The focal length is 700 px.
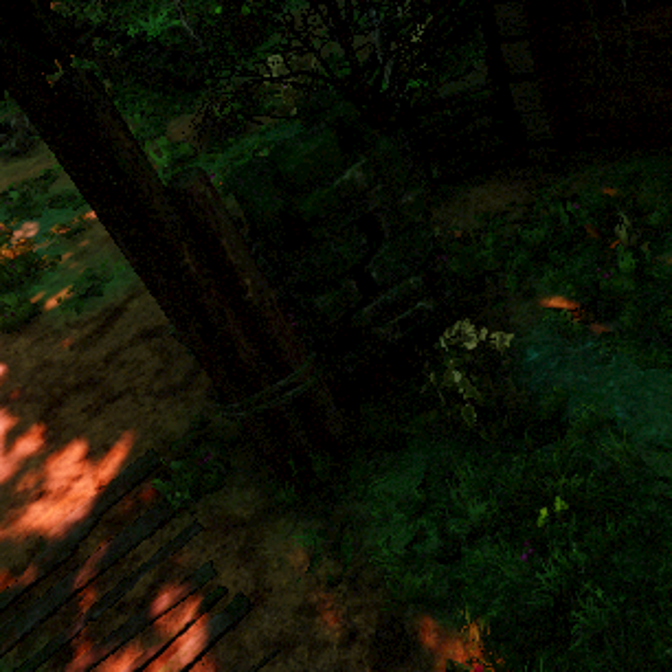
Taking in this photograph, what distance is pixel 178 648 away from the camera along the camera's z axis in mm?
4611

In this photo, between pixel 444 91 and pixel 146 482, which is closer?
pixel 146 482

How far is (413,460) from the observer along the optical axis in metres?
4.85

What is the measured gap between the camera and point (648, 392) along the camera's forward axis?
14.3 ft

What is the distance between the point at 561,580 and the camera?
3.52 metres

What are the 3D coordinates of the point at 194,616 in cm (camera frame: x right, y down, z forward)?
(-87, 174, 470)

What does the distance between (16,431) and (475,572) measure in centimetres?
516

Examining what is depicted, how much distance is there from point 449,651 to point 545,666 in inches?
23.7

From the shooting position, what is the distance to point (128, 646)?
479 centimetres

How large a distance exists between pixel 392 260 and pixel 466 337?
35.1 inches

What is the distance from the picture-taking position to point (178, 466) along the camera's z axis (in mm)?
5453

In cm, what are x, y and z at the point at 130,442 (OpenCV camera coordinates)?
(-176, 90, 640)

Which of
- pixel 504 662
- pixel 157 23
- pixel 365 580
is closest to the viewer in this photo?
pixel 504 662

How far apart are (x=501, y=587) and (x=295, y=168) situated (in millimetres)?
2674

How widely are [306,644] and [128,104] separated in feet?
42.8

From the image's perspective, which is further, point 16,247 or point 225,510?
point 16,247

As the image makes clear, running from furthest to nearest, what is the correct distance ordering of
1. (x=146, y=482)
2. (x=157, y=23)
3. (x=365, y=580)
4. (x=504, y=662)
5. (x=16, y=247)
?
1. (x=157, y=23)
2. (x=16, y=247)
3. (x=146, y=482)
4. (x=365, y=580)
5. (x=504, y=662)

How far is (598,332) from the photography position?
196 inches

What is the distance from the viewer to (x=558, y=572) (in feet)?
11.7

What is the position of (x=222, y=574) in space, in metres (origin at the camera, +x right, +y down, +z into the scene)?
(-0.72, 1.55, 4.90)

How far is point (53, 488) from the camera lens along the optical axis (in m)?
6.34

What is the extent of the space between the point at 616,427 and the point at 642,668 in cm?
140

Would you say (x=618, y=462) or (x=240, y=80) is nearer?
(x=618, y=462)
